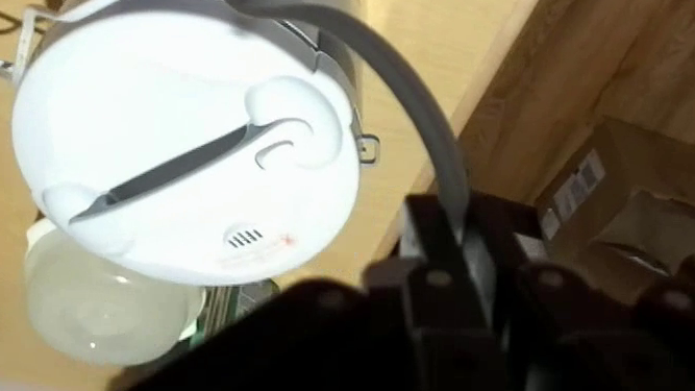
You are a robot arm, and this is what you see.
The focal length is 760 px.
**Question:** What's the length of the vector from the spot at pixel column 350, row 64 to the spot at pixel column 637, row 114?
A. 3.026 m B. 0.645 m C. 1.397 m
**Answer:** C.

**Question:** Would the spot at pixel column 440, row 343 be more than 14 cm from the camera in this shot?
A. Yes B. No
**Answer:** B.

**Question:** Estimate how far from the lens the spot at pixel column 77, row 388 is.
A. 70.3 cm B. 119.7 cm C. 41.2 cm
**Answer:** B.

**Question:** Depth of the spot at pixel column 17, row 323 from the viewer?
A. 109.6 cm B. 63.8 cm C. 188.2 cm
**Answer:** A.

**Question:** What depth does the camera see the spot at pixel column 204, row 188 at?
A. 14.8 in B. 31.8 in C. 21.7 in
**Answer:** C.

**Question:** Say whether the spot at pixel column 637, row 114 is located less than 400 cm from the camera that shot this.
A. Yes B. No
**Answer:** A.

